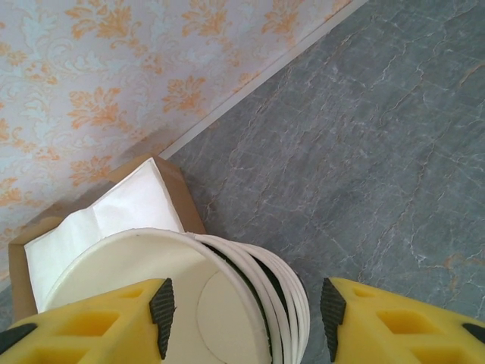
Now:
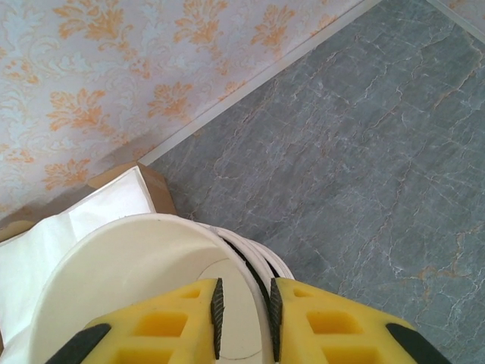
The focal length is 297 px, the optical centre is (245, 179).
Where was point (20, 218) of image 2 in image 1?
[52, 213]
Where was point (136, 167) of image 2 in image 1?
[151, 158]
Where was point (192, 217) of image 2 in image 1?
[209, 208]
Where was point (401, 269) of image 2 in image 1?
[424, 257]
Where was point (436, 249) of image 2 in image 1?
[464, 235]
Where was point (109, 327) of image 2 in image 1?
on the gripper
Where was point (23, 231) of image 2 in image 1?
[54, 227]
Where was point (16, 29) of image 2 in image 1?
[33, 33]
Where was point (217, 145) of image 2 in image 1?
[232, 136]
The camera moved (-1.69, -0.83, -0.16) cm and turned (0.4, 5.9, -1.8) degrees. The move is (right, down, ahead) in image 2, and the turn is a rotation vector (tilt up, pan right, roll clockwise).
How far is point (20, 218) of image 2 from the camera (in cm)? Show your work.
Match in image 1: (52, 213)
Lens distortion: small
Corrected for the turn = (52, 213) rotated by (-0.4, -5.9, 1.8) degrees = (4, 211)
Parallax in x = 4 - 20 = -16 px
Pixels from centre = 4 - 245 = -241 px
Depth = (focal length * move right - pixels from centre * move ahead) / parallax = (297 * (-1.69) - (-241) * (-0.16)) / (-16) = (-501.93 - 38.56) / (-16) = -540.49 / (-16) = 33.8 cm
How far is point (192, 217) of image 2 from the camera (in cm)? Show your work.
Match in image 1: (209, 208)
Lens distortion: small
Corrected for the turn = (209, 208) rotated by (-0.4, -5.9, 1.8) degrees = (176, 209)
Parallax in x = 176 - 192 = -16 px
Pixels from centre = 176 - 245 = -69 px
Depth = (focal length * move right - pixels from centre * move ahead) / parallax = (297 * (-1.69) - (-69) * (-0.16)) / (-16) = (-501.93 - 11.04) / (-16) = -512.97 / (-16) = 32.1 cm
